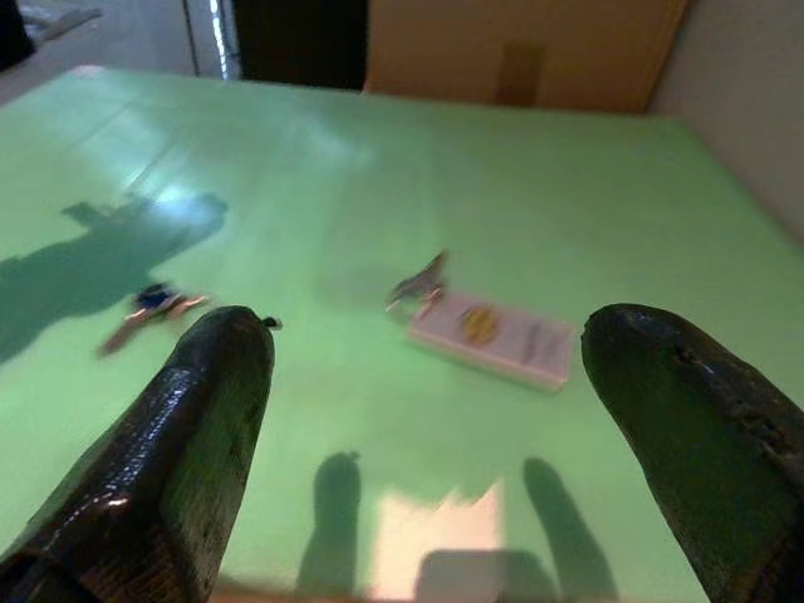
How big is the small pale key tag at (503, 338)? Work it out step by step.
Physical span ~ 8.4 cm
Edge pixels: (421, 313), (571, 360)
Span in pixels = sqrt((571 - 421)**2 + (360 - 313)**2) = 157 px
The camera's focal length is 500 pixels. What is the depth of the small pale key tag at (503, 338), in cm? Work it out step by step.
Distance from the camera = focal length * physical span / span in pixels = 500 * 8.4 / 157 = 26.8 cm
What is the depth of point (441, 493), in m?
0.204
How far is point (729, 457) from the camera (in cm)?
6.5
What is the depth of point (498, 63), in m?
0.522
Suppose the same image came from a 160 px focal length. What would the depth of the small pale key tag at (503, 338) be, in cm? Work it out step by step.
Distance from the camera = focal length * physical span / span in pixels = 160 * 8.4 / 157 = 8.6 cm
